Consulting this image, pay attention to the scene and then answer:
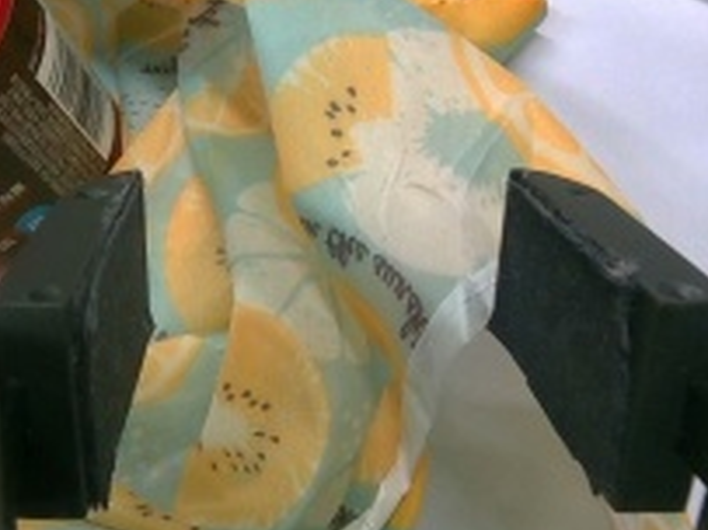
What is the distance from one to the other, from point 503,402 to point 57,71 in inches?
4.54

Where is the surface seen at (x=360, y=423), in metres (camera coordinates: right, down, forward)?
(0.001, 0.026, 0.128)

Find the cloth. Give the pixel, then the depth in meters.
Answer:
(329,137), 0.109 meters

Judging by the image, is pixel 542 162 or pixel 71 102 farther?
pixel 71 102

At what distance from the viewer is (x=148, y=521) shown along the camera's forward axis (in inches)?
5.32

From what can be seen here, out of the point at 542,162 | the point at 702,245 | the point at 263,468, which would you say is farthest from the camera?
the point at 702,245

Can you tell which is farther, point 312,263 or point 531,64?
point 531,64

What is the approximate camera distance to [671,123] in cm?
17.2

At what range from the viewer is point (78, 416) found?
73mm

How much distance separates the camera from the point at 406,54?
11.5cm

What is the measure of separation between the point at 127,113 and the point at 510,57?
97mm

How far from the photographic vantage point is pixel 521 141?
108 millimetres

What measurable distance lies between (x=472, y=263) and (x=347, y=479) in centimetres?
4.8

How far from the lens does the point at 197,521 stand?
0.450 feet

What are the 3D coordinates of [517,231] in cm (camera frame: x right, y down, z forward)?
(2.0, -0.4, 9.4)

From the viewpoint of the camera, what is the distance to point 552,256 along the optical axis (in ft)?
0.287

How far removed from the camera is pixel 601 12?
0.611 feet

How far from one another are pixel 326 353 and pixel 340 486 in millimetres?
21
